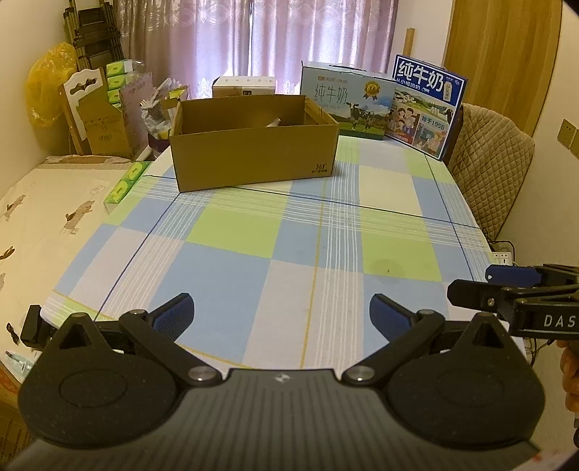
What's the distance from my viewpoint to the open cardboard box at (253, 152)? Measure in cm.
50.5

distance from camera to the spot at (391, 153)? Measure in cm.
72.8

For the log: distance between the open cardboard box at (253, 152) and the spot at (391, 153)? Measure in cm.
44.2

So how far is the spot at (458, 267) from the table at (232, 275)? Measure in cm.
39.7

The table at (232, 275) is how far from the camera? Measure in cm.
39.0

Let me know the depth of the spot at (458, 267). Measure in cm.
41.9

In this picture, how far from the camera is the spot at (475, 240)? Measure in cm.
47.5

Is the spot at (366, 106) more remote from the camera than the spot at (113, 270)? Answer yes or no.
Yes.

